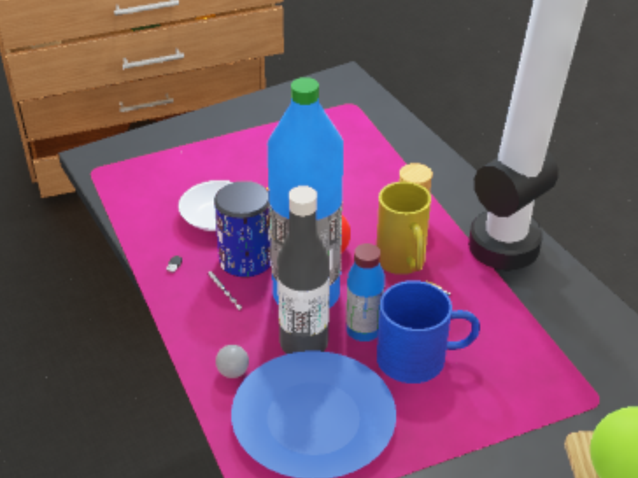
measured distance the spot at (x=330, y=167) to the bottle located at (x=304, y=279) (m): 0.129
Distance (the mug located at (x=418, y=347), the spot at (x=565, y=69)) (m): 0.353
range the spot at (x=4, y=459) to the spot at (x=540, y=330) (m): 1.222
